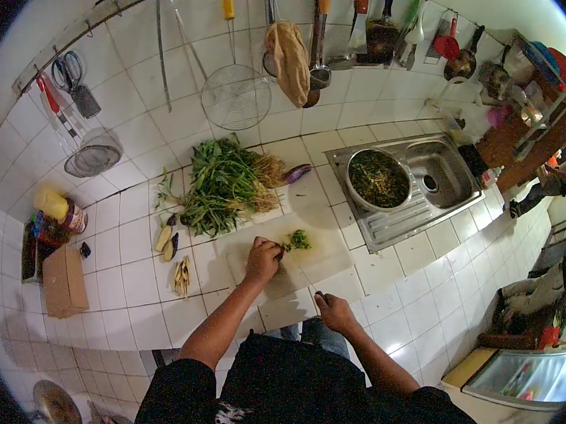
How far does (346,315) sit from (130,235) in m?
0.742

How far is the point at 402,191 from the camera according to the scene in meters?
0.685

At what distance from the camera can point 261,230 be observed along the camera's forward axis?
65.4 cm

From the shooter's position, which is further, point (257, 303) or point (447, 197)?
point (447, 197)

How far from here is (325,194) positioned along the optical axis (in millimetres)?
700

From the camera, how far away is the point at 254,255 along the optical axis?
1.851 feet

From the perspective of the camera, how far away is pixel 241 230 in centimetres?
65.7

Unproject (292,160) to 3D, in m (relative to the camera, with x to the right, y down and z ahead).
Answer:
(0.031, -0.172, 0.724)

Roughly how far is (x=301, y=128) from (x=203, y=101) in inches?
15.12

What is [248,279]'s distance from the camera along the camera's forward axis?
0.535 meters

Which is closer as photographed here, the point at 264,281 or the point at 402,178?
the point at 264,281

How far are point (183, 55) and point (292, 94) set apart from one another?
11.56 inches

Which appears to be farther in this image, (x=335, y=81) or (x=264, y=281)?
(x=335, y=81)

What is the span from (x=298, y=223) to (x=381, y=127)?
55.7 cm

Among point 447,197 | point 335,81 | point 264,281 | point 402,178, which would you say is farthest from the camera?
point 447,197

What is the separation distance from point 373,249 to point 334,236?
0.419 ft

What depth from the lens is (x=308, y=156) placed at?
74.6 cm

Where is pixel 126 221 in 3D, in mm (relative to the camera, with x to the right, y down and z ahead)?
(-595, 36, 672)

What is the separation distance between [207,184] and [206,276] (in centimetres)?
28.1

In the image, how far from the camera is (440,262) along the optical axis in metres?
1.436

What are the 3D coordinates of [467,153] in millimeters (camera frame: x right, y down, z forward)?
(963, -305, 812)

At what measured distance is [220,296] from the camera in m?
0.584

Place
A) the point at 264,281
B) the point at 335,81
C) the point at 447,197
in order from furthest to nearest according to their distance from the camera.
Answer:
the point at 447,197, the point at 335,81, the point at 264,281
